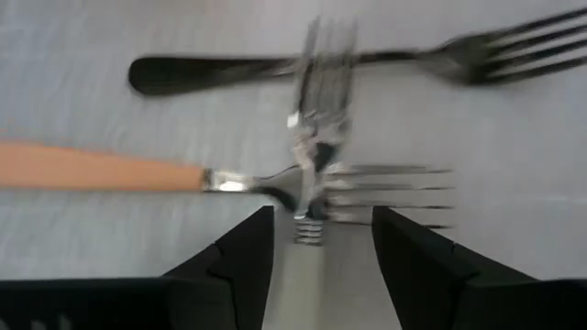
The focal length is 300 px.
If the picture were mirrored vertically, on which side of the black fork at pixel (274,68) would the orange-handled fork at pixel (101,167) show up, left or right?
(a) left
(b) right
Answer: a
If this photo were printed on thin paper and held up to a light, would the orange-handled fork at pixel (101,167) look to the left or right of the black fork at pixel (274,68) when seen from the front?
(a) left
(b) right
Answer: a
